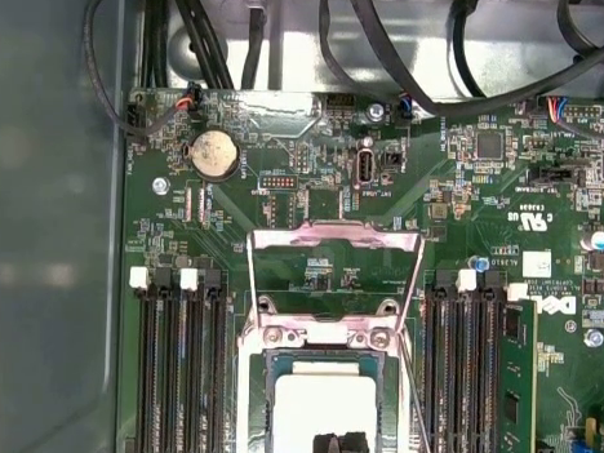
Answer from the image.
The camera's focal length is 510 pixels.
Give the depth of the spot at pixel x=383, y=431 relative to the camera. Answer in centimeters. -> Around 22.1 centimetres.
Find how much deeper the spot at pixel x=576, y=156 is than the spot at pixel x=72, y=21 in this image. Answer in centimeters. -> Close to 4.8 centimetres.
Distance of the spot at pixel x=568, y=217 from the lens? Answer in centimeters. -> 23.1 centimetres or so.
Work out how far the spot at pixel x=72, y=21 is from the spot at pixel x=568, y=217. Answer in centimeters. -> They're about 21.9 centimetres apart.
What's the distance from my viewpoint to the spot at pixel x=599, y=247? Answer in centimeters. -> About 22.1 centimetres from the camera.
